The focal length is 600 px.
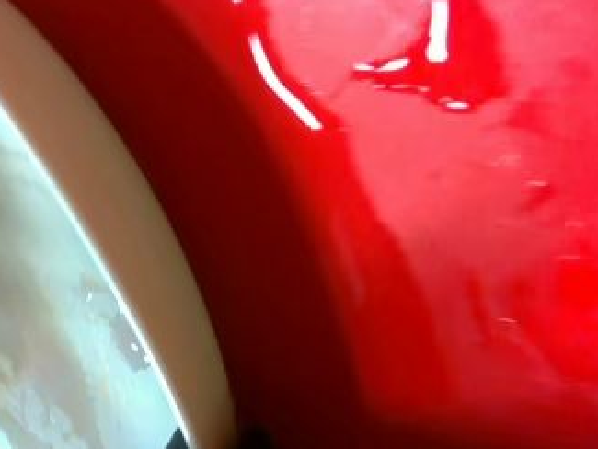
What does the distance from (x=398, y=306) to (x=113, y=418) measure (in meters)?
0.076

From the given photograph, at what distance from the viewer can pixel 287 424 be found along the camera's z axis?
0.292 feet

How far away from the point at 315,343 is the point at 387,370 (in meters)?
0.010

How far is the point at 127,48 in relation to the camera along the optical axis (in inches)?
3.21

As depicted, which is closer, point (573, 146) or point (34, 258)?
point (573, 146)

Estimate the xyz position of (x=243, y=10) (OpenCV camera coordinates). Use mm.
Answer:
(-7, -25, 68)

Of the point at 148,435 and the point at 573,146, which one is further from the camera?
the point at 148,435

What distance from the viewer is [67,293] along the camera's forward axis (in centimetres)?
11.2

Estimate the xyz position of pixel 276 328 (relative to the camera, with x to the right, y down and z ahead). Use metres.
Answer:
(-0.003, 0.014, 0.083)

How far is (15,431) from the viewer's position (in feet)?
0.543

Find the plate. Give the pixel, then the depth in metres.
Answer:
(61, 254), 0.108 metres

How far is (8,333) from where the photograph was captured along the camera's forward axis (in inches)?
5.58

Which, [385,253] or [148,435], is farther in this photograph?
[148,435]

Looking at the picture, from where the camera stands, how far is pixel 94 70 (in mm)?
87

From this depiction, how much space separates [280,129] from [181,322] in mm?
29

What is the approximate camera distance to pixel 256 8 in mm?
67

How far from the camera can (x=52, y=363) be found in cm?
13.1

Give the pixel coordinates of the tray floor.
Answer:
(446, 32)
